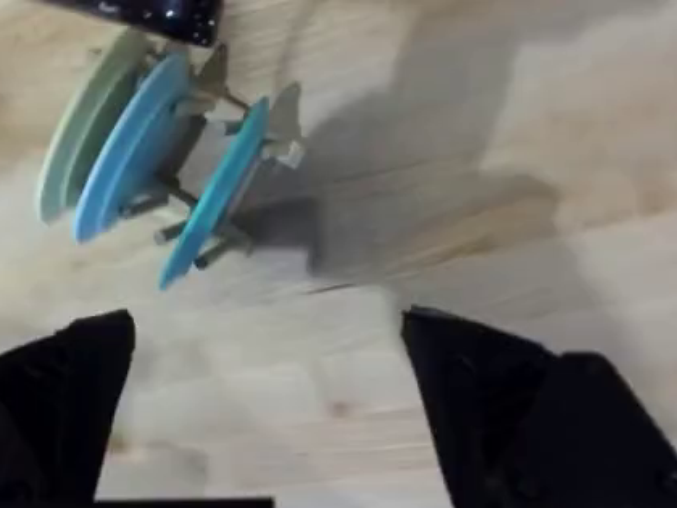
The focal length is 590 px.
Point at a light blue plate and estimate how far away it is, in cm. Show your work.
Location: (150, 128)
Edge pixels: (78, 241), (189, 65)
Size in pixels = sqrt((189 - 78)**2 + (241 - 65)**2) = 208 px
Real size ~ 10.5 cm
Distance = focal length * real size / size in pixels = 590 * 10.5 / 208 = 29.8 cm
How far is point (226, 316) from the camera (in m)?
0.40
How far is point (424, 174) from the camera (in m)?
0.35
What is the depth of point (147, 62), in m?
0.28
